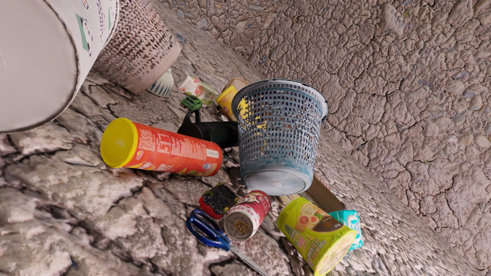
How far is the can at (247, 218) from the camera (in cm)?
60.9
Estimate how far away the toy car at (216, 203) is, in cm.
60.3
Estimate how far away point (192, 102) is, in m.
0.96
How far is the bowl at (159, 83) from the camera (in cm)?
90.4
